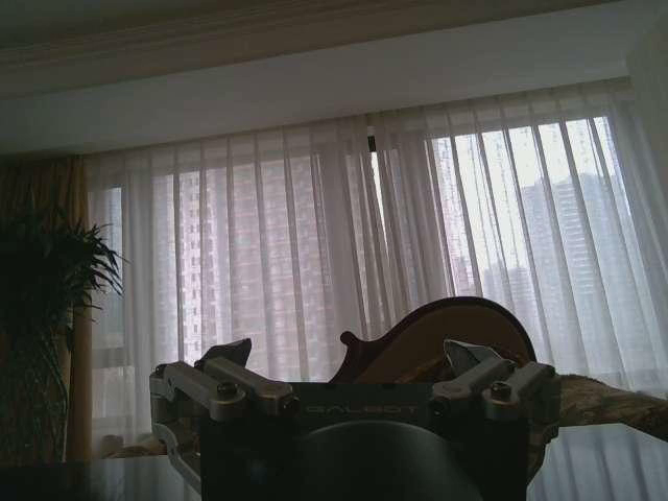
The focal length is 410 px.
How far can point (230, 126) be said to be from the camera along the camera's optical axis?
8.269ft

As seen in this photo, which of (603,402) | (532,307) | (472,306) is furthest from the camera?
(532,307)

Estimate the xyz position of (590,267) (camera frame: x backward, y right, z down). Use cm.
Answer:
(-235.4, 151.3, 8.3)

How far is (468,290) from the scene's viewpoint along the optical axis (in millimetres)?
2422

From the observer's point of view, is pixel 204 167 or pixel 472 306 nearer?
pixel 472 306

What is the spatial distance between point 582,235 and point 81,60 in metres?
2.840

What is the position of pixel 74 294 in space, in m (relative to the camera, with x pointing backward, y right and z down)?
(-2.013, -1.266, 0.206)

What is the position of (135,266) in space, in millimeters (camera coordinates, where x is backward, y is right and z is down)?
(-2668, -1274, 87)

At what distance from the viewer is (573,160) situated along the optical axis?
2.487 m

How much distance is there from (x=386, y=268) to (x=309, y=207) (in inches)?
24.53

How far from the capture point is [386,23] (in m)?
1.799

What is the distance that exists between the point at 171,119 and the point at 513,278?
218.8 cm

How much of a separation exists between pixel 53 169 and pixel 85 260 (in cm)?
107.6

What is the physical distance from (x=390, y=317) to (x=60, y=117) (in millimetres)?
2137

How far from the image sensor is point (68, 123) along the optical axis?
2243 mm

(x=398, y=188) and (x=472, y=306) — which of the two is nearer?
(x=472, y=306)

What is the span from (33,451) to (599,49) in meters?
3.375

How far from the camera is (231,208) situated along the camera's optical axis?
2.653 m

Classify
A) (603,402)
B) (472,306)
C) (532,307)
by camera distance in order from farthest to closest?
1. (532,307)
2. (472,306)
3. (603,402)

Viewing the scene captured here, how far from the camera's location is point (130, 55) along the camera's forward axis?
6.278 ft

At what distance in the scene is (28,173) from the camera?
2.683 m

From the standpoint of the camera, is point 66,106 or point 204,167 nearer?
point 66,106

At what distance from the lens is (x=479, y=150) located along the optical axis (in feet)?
8.442
